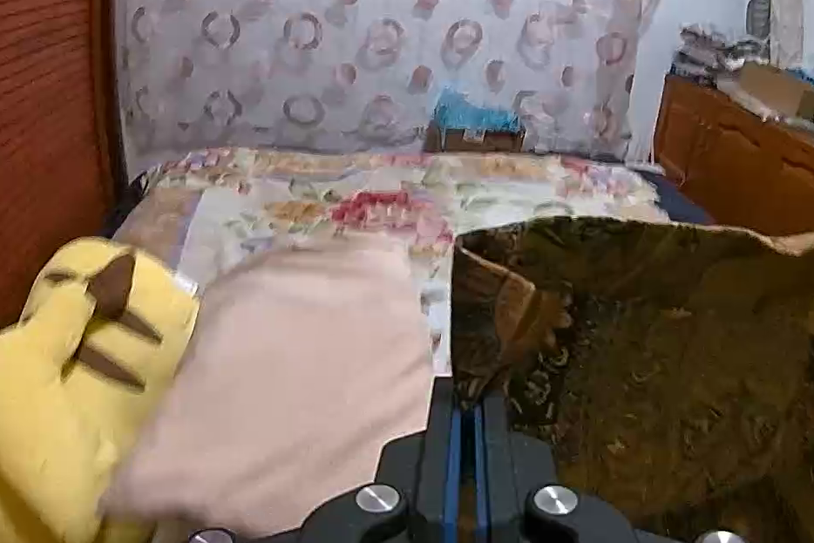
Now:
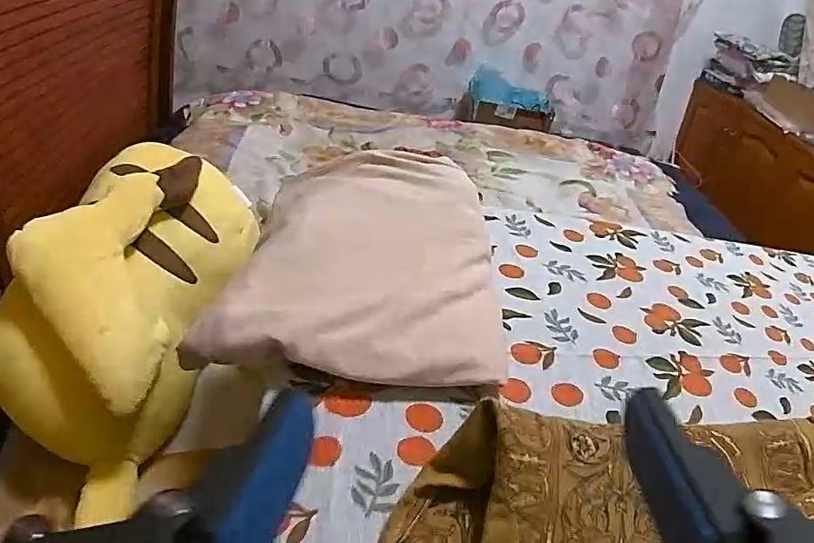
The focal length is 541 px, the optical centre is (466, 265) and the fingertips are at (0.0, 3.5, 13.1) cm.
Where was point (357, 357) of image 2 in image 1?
[277, 513]
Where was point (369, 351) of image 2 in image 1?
[288, 505]
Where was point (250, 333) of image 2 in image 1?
[159, 500]
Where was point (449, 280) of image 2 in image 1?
[376, 402]
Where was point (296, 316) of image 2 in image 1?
[205, 476]
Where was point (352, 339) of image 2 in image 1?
[269, 494]
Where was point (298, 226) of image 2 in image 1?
[207, 357]
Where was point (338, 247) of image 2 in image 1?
[251, 379]
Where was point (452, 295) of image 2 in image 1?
[380, 422]
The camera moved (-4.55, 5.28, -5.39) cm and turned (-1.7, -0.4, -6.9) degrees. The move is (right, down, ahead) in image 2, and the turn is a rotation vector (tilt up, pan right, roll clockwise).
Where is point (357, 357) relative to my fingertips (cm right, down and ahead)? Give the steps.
Same point in image 1: (277, 513)
Lens distortion: too large to triangulate
Depth by eye ≈ 28.6 cm
Right of the camera ≈ -5.9 cm
Down from the camera ≈ 5.0 cm
Offset = (right, down, depth) - fingertips = (-5.9, 5.0, 28.6) - (0.0, 3.5, 13.1) = (-5.9, 1.5, 15.5) cm
Would closing now pinch that exact spot? no
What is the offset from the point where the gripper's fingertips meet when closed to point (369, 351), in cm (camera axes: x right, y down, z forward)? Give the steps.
Same point in image 1: (288, 505)
Lens distortion: too large to triangulate
Depth by eye ≈ 29.0 cm
Right of the camera = (x - centre x) × depth / focal length = (369 - 466) × 29.0 / 541 = -5.2 cm
Down from the camera = (y - centre y) × depth / focal length = (351 - 265) × 29.0 / 541 = 4.6 cm
Offset = (right, down, depth) - fingertips = (-5.2, 4.6, 29.0) - (0.0, 3.5, 13.1) = (-5.2, 1.1, 15.9) cm
Would closing now pinch that exact spot? no
